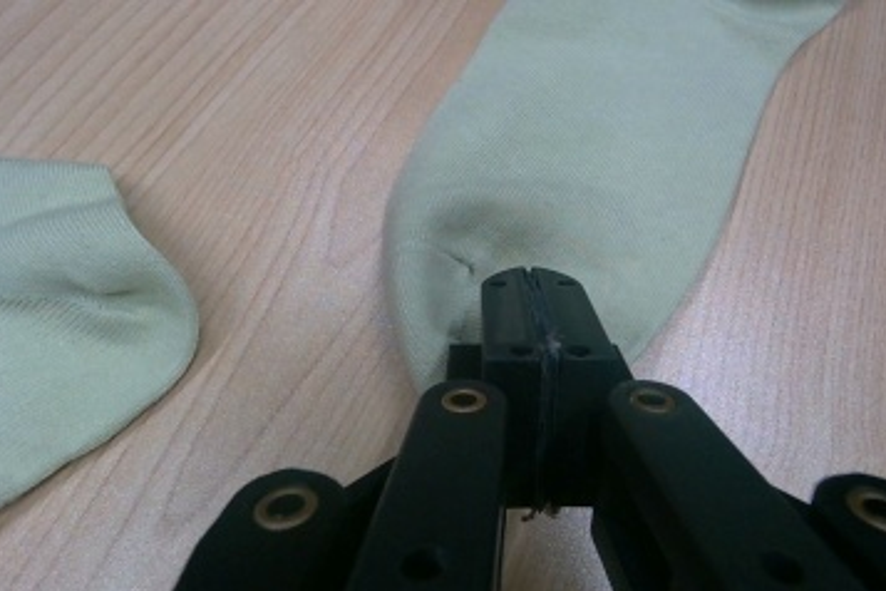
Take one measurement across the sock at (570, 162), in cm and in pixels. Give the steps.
Actual size ≈ 7.8 cm
Edges: (446, 97), (716, 239)
Size in pixels = sqrt((716 - 446)^2 + (239 - 97)^2) = 305 px
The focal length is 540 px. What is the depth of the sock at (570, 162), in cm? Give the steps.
Distance from the camera = focal length * actual size / size in pixels = 540 * 7.8 / 305 = 13.8 cm
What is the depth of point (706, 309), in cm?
11.8
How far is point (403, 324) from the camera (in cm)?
9.8
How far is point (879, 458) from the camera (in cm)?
10.5
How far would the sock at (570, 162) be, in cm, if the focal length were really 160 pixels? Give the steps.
Distance from the camera = focal length * actual size / size in pixels = 160 * 7.8 / 305 = 4.1 cm
